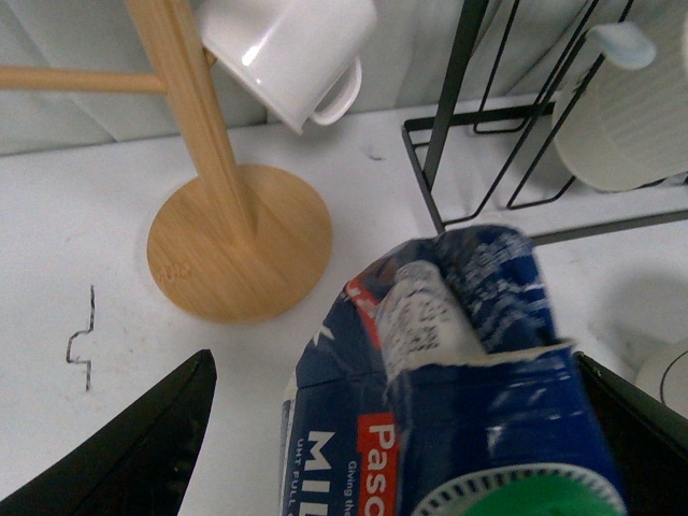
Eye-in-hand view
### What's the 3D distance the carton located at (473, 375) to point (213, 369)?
6.6 centimetres

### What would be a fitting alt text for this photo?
A gripper holds a dark blue package above a white surface, near a wooden stand and a black wire rack.

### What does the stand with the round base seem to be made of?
It seems to be made of light-coloured wood.

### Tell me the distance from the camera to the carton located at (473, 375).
5.4 centimetres

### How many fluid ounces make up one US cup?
8 fluid ounces

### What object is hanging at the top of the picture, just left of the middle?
A white mug

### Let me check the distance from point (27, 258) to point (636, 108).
37.4 centimetres

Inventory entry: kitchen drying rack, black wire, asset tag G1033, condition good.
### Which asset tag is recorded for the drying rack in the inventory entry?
The recorded asset tag is G1033.

